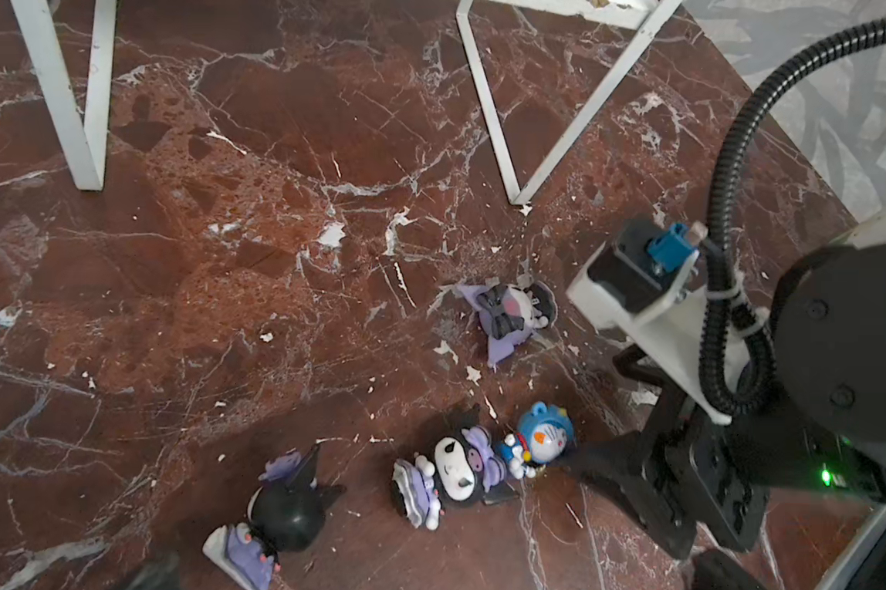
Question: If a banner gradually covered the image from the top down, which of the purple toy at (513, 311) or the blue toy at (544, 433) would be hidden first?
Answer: The purple toy

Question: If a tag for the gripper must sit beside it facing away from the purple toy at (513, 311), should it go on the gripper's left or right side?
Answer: Left

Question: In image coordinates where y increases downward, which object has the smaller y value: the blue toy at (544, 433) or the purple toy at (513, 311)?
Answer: The purple toy

